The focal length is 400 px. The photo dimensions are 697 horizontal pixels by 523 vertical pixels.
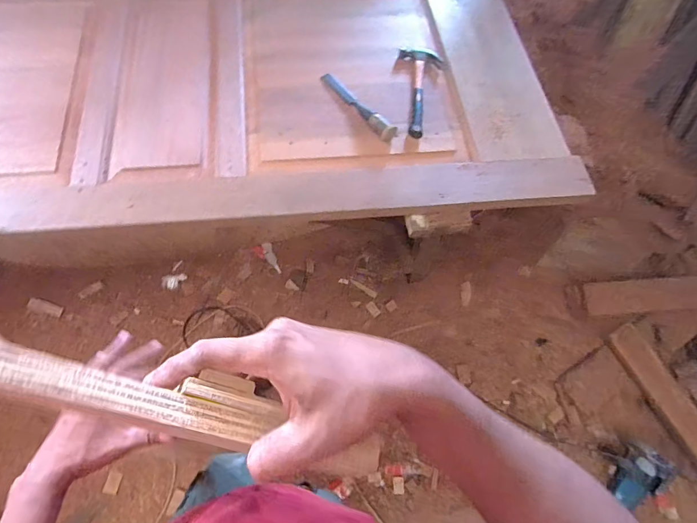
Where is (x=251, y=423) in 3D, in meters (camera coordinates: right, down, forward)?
(-0.060, 0.099, 0.240)

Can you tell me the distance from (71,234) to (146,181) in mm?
924

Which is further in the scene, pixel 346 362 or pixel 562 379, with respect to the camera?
pixel 562 379

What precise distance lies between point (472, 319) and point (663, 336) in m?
0.751

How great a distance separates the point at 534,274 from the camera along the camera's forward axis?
5.657ft

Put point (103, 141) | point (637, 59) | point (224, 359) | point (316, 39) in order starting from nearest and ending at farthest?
point (224, 359) < point (103, 141) < point (316, 39) < point (637, 59)

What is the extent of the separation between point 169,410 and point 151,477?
137.3 centimetres

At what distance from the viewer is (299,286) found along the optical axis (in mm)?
1687

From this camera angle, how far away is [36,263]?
1.469 m

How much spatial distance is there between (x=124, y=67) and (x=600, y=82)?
5.638ft

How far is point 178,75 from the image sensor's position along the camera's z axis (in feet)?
3.230

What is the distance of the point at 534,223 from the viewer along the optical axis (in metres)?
1.701

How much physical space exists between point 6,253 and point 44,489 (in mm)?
1454

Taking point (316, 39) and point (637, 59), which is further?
point (637, 59)

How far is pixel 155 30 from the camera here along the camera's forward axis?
1.076 m

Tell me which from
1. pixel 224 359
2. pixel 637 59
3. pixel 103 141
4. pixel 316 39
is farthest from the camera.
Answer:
pixel 637 59

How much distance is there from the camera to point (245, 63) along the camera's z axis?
103.0cm

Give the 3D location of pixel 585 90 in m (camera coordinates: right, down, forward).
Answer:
(0.933, -0.681, 1.715)

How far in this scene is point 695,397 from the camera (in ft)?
5.738

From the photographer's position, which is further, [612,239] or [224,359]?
[612,239]

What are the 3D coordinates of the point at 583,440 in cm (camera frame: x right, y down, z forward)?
(85.6, 65.9, 158.3)

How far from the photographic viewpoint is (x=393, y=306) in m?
1.689

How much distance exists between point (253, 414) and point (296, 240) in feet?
4.818
